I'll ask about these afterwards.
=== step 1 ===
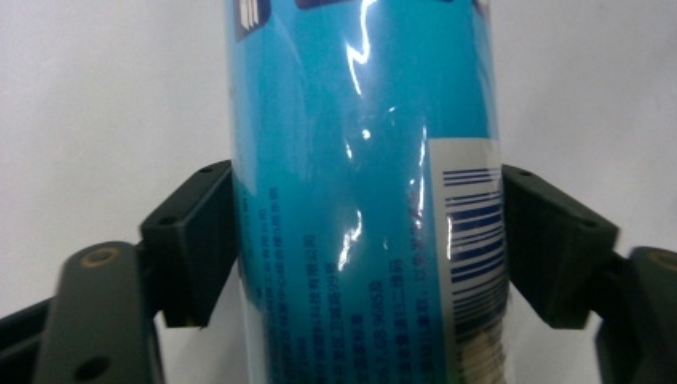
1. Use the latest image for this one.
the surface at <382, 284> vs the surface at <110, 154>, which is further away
surface at <110, 154>
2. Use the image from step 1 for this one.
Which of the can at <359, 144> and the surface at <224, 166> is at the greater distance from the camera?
surface at <224, 166>
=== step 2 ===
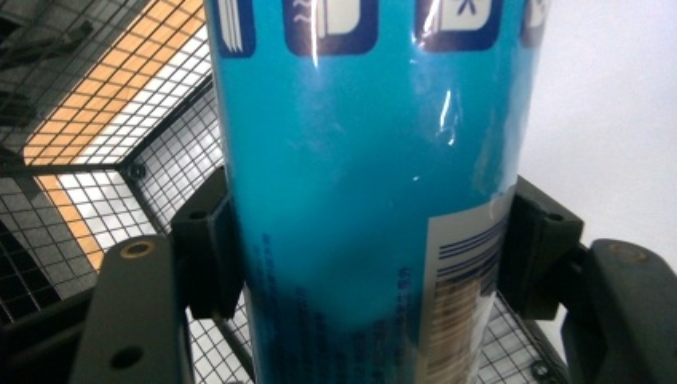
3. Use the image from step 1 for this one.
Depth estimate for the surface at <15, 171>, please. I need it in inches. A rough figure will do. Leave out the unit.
4
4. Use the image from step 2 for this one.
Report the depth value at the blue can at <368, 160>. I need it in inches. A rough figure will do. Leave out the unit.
2
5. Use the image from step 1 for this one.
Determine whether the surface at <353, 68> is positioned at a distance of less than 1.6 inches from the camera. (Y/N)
N
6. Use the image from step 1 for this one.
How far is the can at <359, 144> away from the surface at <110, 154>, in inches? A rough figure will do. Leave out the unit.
4
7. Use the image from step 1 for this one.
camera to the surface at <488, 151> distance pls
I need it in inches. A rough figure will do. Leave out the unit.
3
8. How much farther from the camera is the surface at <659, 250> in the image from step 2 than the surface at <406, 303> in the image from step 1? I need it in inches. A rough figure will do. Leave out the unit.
6
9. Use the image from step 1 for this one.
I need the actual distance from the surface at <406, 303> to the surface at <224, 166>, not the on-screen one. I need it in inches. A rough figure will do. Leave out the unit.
2
